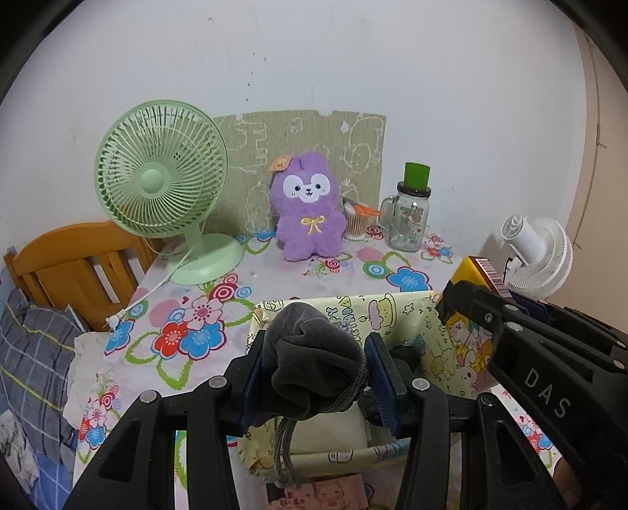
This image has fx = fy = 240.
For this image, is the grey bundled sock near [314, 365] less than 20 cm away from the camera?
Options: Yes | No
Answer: Yes
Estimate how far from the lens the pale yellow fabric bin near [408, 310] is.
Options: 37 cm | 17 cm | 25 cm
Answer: 25 cm
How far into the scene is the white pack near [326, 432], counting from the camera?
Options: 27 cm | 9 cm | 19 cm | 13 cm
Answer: 19 cm
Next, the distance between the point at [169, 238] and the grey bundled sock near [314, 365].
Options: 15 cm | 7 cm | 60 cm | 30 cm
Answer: 60 cm
